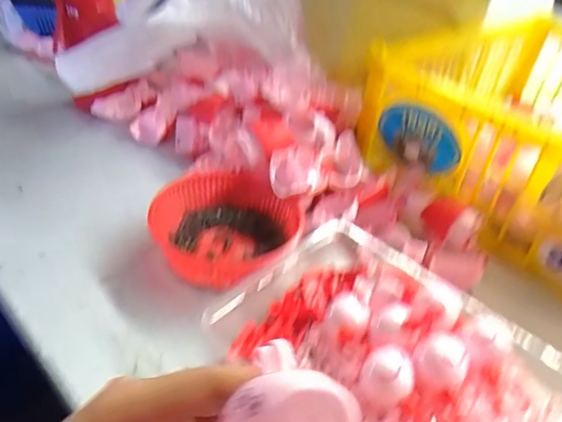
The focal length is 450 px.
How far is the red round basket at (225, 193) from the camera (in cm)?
42.9
